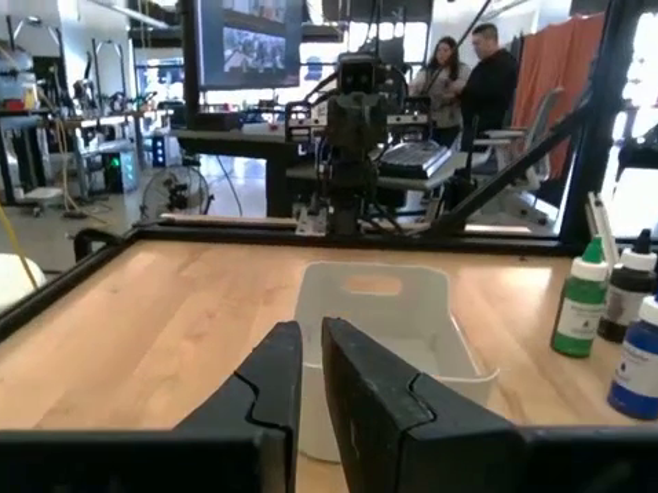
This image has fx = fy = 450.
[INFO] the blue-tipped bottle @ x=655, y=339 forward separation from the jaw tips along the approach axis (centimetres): 19.6
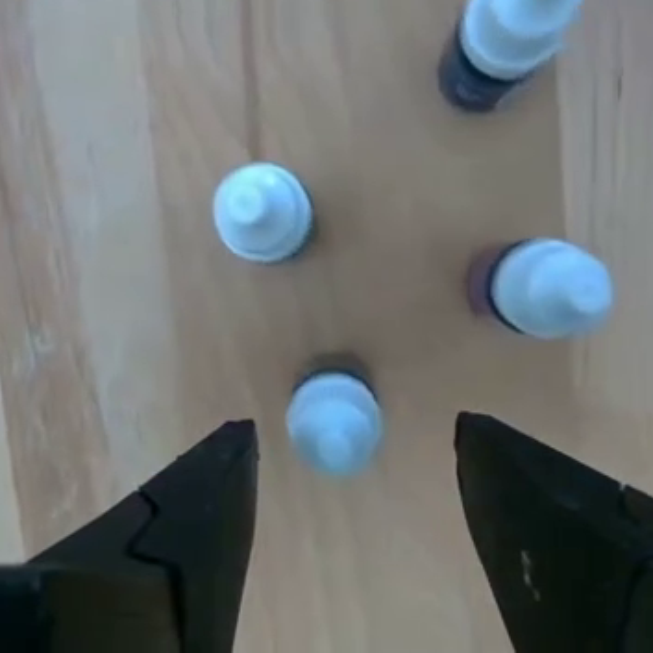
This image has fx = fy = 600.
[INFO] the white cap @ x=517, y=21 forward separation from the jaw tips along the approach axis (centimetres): 0.9
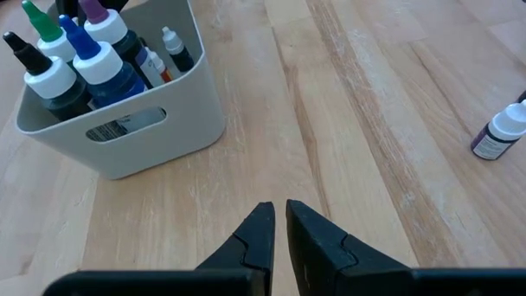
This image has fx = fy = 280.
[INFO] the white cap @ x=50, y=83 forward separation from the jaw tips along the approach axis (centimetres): 8.9
